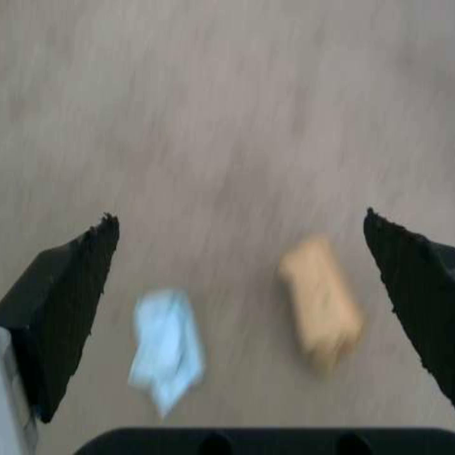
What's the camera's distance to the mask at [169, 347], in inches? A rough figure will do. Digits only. 19
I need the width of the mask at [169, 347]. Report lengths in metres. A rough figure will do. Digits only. 0.11
